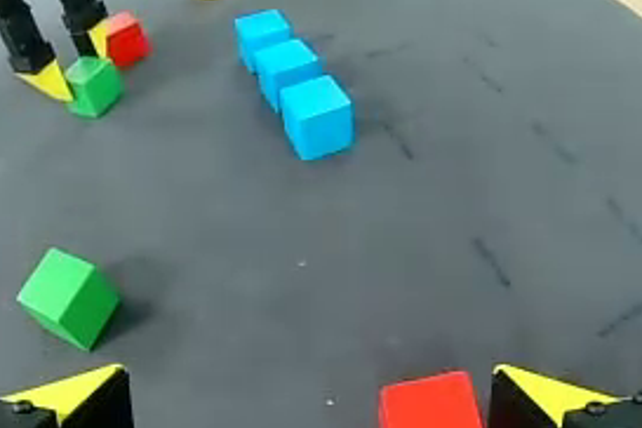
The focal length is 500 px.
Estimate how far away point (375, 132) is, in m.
0.281
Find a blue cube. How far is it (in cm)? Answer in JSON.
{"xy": [316, 109], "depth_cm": 25.1}
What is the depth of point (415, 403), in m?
0.151
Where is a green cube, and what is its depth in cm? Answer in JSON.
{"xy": [69, 297], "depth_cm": 18.5}
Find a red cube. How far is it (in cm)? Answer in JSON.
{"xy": [431, 415], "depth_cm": 14.8}
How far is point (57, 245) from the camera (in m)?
0.240
